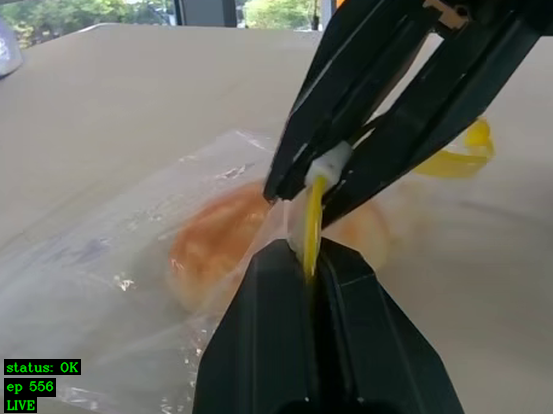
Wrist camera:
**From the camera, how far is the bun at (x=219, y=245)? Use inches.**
7.2

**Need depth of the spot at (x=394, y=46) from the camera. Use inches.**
4.0

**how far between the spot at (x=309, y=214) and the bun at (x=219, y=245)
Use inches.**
4.0

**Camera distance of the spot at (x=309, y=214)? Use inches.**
3.4

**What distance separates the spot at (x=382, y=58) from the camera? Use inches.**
4.0

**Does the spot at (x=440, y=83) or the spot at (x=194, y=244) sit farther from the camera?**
spot at (x=194, y=244)

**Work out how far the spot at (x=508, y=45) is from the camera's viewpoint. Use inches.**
4.1

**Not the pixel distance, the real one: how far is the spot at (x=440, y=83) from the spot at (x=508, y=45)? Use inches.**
0.7

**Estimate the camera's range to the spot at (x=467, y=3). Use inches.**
4.2

